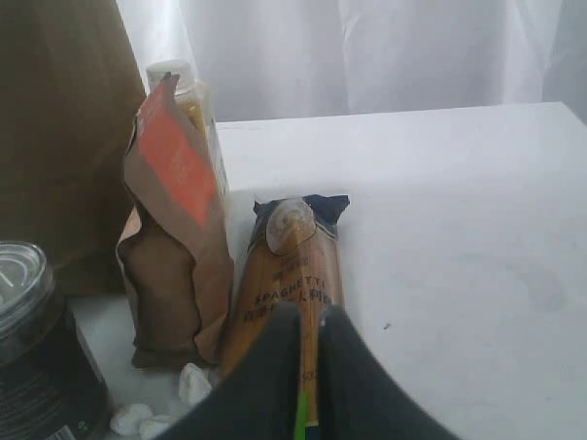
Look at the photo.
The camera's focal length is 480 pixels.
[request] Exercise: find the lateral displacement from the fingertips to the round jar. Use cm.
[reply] 13.4 cm left
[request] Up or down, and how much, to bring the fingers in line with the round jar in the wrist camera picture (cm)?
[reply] 11.5 cm down
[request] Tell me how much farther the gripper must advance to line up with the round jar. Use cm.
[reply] 10.5 cm
